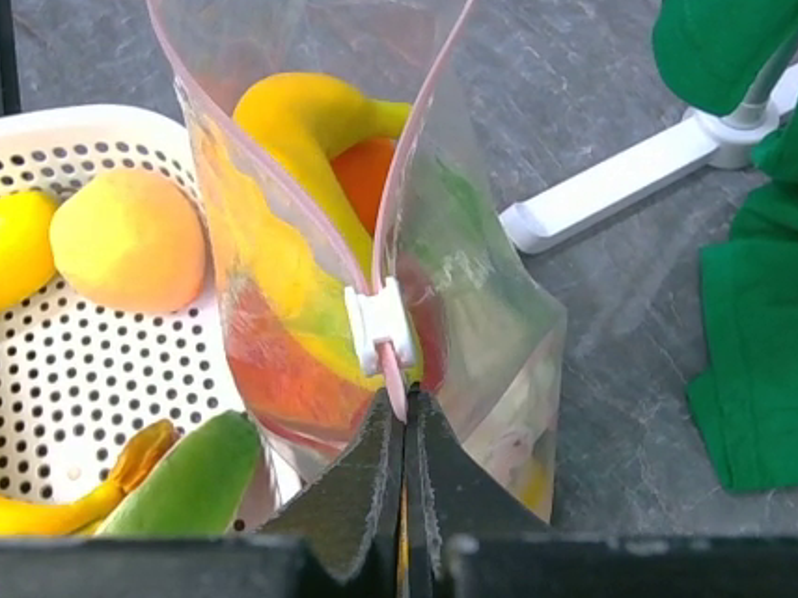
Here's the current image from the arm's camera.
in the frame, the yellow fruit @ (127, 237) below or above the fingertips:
above
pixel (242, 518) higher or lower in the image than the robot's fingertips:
lower
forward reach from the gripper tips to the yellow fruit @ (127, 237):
20 centimeters
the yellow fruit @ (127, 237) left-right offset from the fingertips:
left by 15 centimeters
